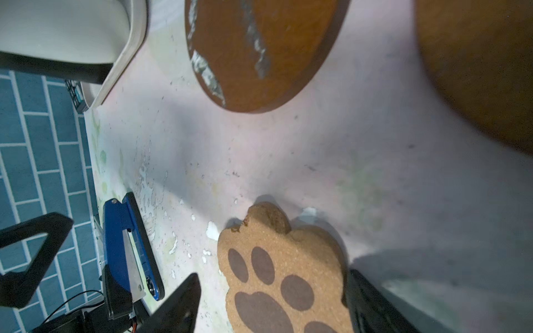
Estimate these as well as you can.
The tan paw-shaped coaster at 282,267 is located 2 centimeters from the end effector's fingertips.
